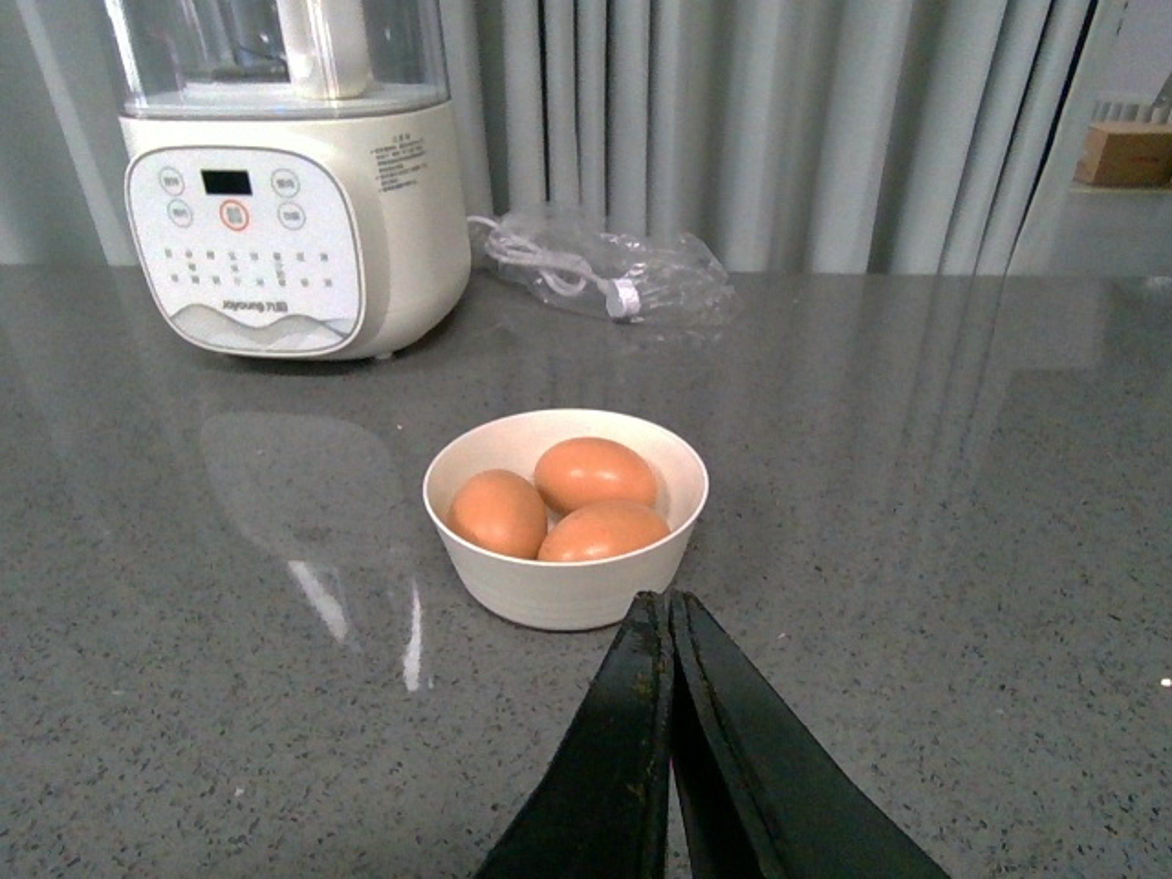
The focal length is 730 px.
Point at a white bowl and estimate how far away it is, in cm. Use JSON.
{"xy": [563, 596], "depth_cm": 27.2}
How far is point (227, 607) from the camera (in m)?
0.31
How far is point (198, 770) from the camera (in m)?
0.24
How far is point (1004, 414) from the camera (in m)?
0.46
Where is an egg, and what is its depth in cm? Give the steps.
Location: (605, 530)
Edge pixels: (543, 542), (661, 518)
Apparent span = √((661 - 543)² + (542 - 518)²) = 120 px
True span ≈ 4.9 cm
Distance = focal length × true span / apparent span = 730 × 4.9 / 120 = 29.8 cm
